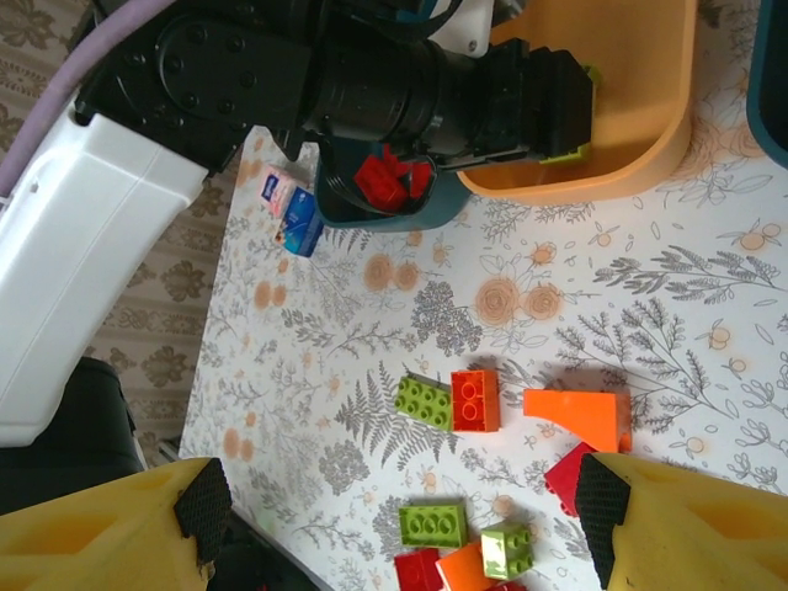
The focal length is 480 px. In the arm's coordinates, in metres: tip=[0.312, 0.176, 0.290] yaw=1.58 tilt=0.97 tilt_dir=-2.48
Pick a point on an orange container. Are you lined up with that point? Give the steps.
Orange container: pixel (638, 42)
Spot straight below the gripper: (701, 440)
Error right in the image: about 0.011 m (measured in the arm's xy plane; from this camera angle, the point appears left of the landing spot)
Error up in the image: about 0.284 m
Image right, in the arm's axes = (cos(yaw), sin(yaw)) = (cos(1.58), sin(1.58)) = (-0.009, 1.000)
Image up, in the arm's axes = (-sin(yaw), cos(yaw)) = (-1.000, -0.009)
Move = error right * image right + error up * image up = 0.011 * (-0.009, 1.000) + 0.284 * (-1.000, -0.009) = (-0.284, 0.008) m
Target = tip + move = (0.312, 0.176) + (-0.284, 0.008) = (0.028, 0.184) m
Length of the move = sqrt((-0.284)^2 + 0.008^2) = 0.284 m
Lined up (within 0.02 m)? 0.284 >= 0.02, so no
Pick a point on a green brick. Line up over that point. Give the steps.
Green brick: pixel (438, 526)
Spot straight below the gripper: (701, 440)
Error right in the image: about -0.199 m
Error up in the image: about -0.065 m
Image right, in the arm's axes = (cos(yaw), sin(yaw)) = (cos(1.58), sin(1.58)) = (-0.009, 1.000)
Image up, in the arm's axes = (-sin(yaw), cos(yaw)) = (-1.000, -0.009)
Move = error right * image right + error up * image up = -0.199 * (-0.009, 1.000) + (-0.065) * (-1.000, -0.009) = (0.067, -0.198) m
Target = tip + move = (0.312, 0.176) + (0.067, -0.198) = (0.379, -0.022) m
Length of the move = sqrt(0.067^2 + (-0.198)^2) = 0.209 m
Lined up to begin with (within 0.02 m)? 0.209 >= 0.02, so no
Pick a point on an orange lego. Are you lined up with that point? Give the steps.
Orange lego: pixel (474, 388)
Spot straight below the gripper: (701, 440)
Error right in the image: about -0.147 m
Error up in the image: about 0.042 m
Image right, in the arm's axes = (cos(yaw), sin(yaw)) = (cos(1.58), sin(1.58)) = (-0.009, 1.000)
Image up, in the arm's axes = (-sin(yaw), cos(yaw)) = (-1.000, -0.009)
Move = error right * image right + error up * image up = -0.147 * (-0.009, 1.000) + 0.042 * (-1.000, -0.009) = (-0.041, -0.147) m
Target = tip + move = (0.312, 0.176) + (-0.041, -0.147) = (0.271, 0.029) m
Length of the move = sqrt((-0.041)^2 + (-0.147)^2) = 0.153 m
Lined up (within 0.02 m)? 0.153 >= 0.02, so no
